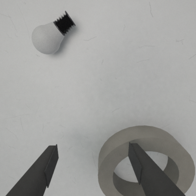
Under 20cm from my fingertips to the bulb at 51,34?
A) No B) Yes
B
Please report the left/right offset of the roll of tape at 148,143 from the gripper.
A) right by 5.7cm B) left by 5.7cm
A
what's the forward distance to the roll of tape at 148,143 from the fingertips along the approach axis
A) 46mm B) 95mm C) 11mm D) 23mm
C
